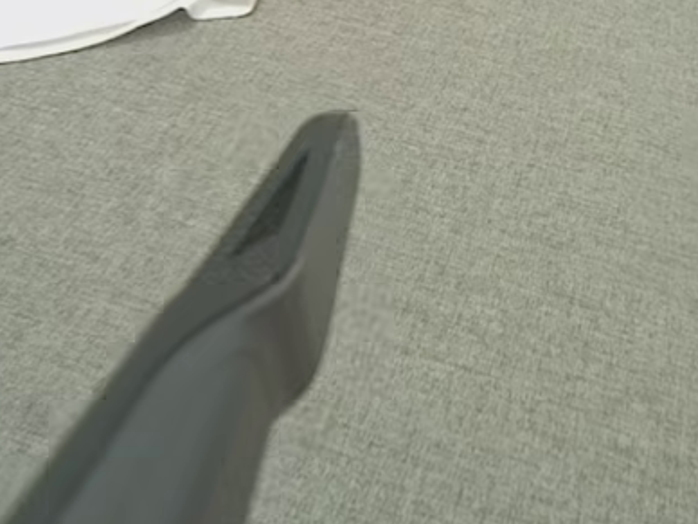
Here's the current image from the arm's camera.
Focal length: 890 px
- Is the gap between the camera and point (430, 130) smaller than 20 centimetres?
- No.
- What distance is there between point (96, 22) and point (117, 188), in cm? Say it as you would aloud.
- Seven centimetres.
- How far does the camera sit from point (664, 148), in cm? Say it as you would aloud.
- Twenty-seven centimetres.
- How far away from the viewer does point (589, 337) sit, in cm? Say it as you would aloud.
- Twenty-two centimetres.
- Point (117, 188) and point (96, 22): which of them is farther from the lens?
- Point (96, 22).
- Range to point (608, 0), in cm? Say it as you would aloud.
- Thirty-two centimetres.
- From the camera, how far is point (594, 83), in cm? Say it as you would aloud.
- Twenty-nine centimetres.
